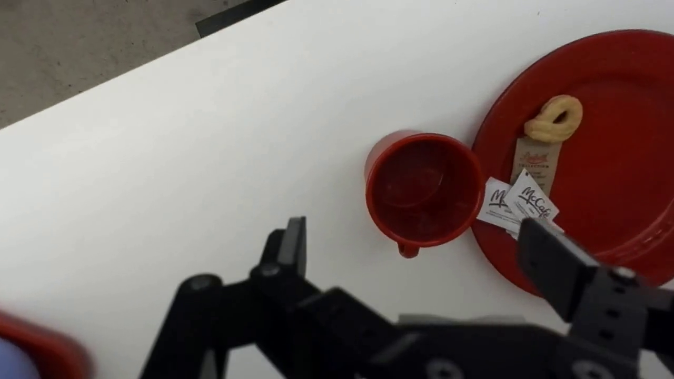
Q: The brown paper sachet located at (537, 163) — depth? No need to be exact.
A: 15 inches
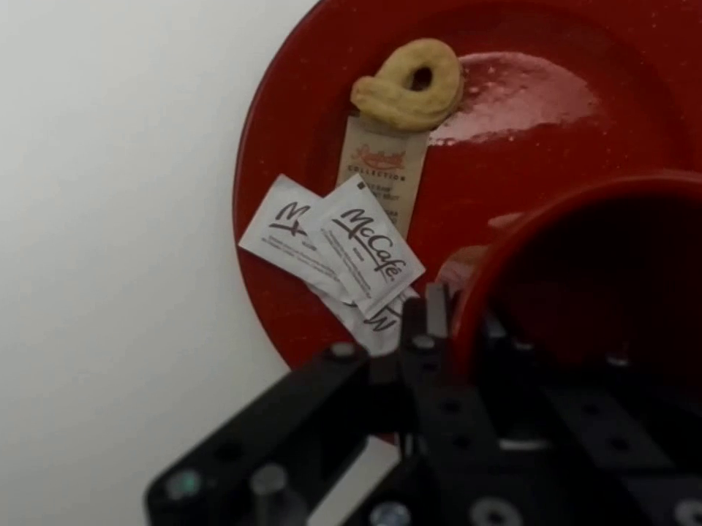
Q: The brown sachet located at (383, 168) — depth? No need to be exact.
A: 11 inches
